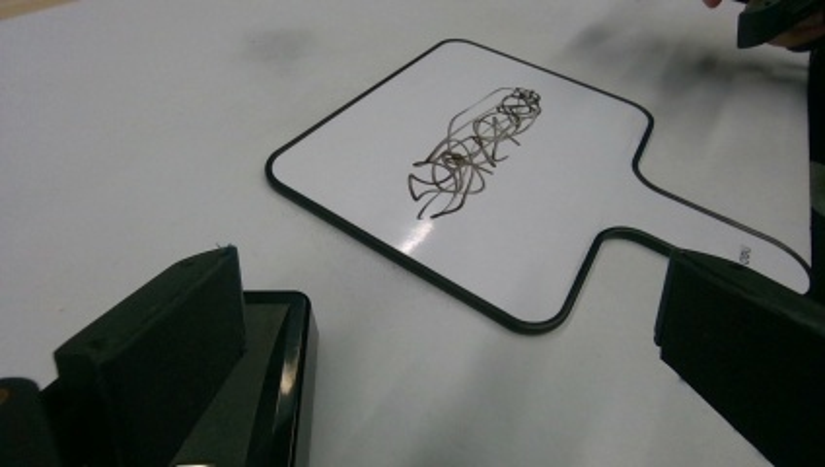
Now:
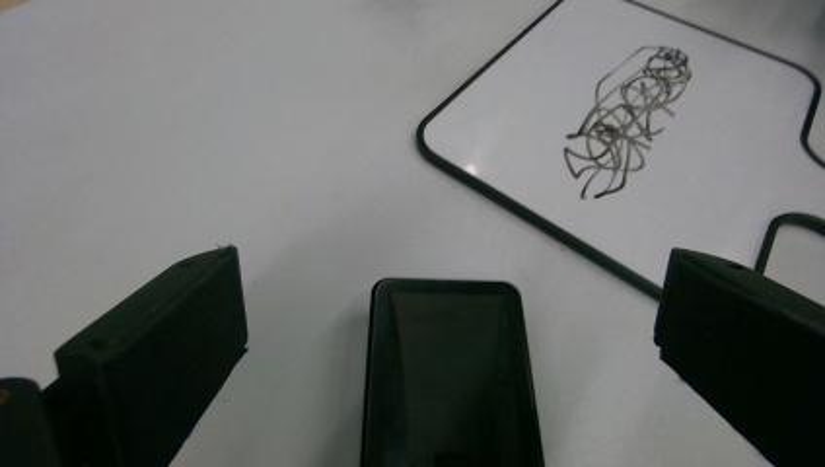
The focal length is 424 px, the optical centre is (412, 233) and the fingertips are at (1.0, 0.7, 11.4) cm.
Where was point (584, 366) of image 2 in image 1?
[396, 380]
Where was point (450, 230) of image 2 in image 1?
[283, 253]
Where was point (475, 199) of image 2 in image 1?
[315, 223]
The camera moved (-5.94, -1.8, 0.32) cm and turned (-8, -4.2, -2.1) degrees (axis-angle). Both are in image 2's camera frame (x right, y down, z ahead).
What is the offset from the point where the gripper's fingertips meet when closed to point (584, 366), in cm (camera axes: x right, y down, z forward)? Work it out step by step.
In image 1: (396, 380)
Lens distortion: small
Without the rotation = (396, 380) rotated by (8, 4.2, 2.1) degrees = (423, 316)
Disparity in x = 423 - 584 = -161 px
Pixels from centre = 423 - 412 = 11 px
Depth = (focal length * move right - pixels from centre * move ahead) / disparity = (424 * (-5.94) - 11 * 0.32) / (-161) = (-2518.56 - 3.52) / (-161) = -2522.08 / (-161) = 15.7 cm
Right of the camera = (x - centre x) * depth / focal length = (584 - 412) * 15.7 / 424 = 6.4 cm
Down from the camera = (y - centre y) * depth / focal length = (366 - 233) * 15.7 / 424 = 4.9 cm
From the fingertips = (right, down, depth) - fingertips = (6.4, 4.9, 15.7) - (1.0, 0.7, 11.4) = (5.4, 4.2, 4.3) cm
Is that point where the fingertips would close? no
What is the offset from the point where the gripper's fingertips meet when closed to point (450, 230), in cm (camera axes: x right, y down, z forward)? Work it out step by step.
In image 1: (283, 253)
Lens distortion: small
Without the rotation = (283, 253) rotated by (8, 4.2, 2.1) degrees = (316, 190)
Disparity in x = 316 - 450 = -134 px
Pixels from centre = 316 - 412 = -96 px
Depth = (focal length * move right - pixels from centre * move ahead) / disparity = (424 * (-5.94) - (-96) * 0.32) / (-134) = (-2518.56 - (-30.72)) / (-134) = -2487.84 / (-134) = 18.6 cm
Right of the camera = (x - centre x) * depth / focal length = (450 - 412) * 18.6 / 424 = 1.7 cm
Down from the camera = (y - centre y) * depth / focal length = (230 - 233) * 18.6 / 424 = -0.1 cm
From the fingertips = (right, down, depth) - fingertips = (1.7, -0.1, 18.6) - (1.0, 0.7, 11.4) = (0.7, -0.8, 7.2) cm
Is that point where the fingertips would close? no
